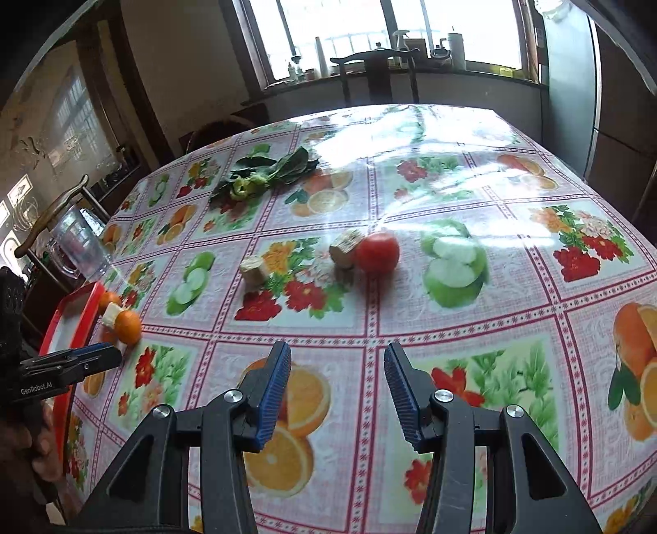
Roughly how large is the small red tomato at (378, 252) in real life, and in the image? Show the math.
True size ≈ 3.3 cm
Edge pixels: (355, 254), (399, 251)
Size in pixels = √((399 - 355)² + (254 - 251)²) = 44 px
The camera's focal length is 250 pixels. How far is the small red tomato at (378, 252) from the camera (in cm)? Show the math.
Distance = focal length × true size / size in pixels = 250 × 3.3 / 44 = 18.8 cm
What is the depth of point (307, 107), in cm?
126.6
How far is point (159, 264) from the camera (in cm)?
28.2
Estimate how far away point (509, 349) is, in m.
0.116
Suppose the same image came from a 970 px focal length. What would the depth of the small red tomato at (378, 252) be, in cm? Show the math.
Distance = focal length × true size / size in pixels = 970 × 3.3 / 44 = 72.8 cm
